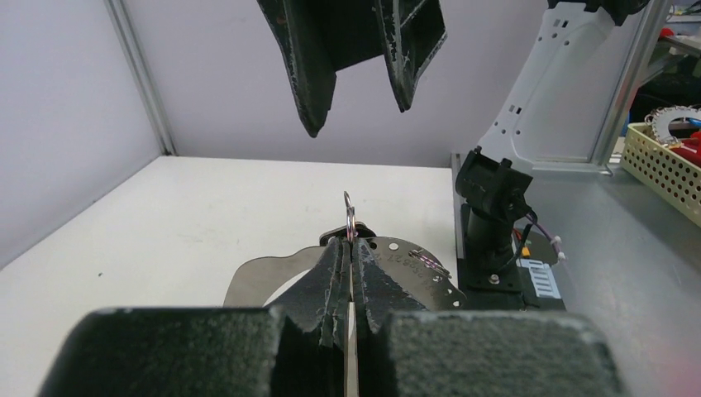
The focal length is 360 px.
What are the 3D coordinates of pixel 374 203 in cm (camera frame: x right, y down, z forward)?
(3.7, 0.2, 65.9)

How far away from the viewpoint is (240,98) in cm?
83.4

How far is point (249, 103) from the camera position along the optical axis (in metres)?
0.837

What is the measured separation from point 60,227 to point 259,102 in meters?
0.460

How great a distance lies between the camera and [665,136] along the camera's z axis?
0.672 m

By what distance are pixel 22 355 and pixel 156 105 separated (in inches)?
24.58

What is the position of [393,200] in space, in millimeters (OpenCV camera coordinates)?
(73, -4, 664)

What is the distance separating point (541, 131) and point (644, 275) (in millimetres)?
253

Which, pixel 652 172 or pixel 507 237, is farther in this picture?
pixel 652 172

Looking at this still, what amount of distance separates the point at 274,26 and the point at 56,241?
2.189 feet

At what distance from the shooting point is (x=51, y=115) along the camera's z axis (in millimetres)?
644

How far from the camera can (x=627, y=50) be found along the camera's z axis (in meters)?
0.643

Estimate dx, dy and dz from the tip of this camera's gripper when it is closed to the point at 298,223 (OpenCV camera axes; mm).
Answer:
(-94, 18, 468)

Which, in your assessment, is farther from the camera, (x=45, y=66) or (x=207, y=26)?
(x=207, y=26)

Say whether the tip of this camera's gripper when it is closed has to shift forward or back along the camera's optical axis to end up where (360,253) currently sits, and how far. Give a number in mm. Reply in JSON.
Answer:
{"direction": "back", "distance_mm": 29}

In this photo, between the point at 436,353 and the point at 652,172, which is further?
the point at 652,172

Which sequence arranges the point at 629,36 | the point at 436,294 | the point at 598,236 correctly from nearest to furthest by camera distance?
1. the point at 436,294
2. the point at 598,236
3. the point at 629,36

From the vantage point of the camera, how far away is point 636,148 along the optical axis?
68.6 cm

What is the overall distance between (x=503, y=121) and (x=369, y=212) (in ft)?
0.902

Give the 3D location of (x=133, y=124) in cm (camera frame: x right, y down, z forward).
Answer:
(-51.7, -18.3, 83.0)

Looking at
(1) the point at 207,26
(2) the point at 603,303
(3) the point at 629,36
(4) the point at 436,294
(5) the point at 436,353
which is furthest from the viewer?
(1) the point at 207,26

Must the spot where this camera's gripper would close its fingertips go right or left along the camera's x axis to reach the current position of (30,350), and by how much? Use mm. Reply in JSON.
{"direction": "left", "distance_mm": 392}

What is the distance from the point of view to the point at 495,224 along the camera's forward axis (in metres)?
0.494

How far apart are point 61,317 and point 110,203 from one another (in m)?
0.295

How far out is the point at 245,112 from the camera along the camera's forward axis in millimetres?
850

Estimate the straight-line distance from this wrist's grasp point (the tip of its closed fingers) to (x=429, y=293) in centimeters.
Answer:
4.0

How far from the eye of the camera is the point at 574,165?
0.748 meters
